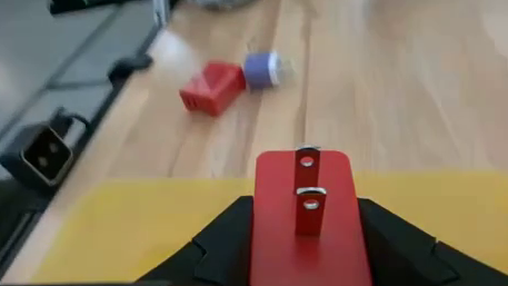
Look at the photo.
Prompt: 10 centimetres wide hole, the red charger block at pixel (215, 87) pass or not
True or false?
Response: True

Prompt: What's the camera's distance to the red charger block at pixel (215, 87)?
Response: About 35.4 centimetres.

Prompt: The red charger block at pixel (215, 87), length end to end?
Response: About 6.7 centimetres.

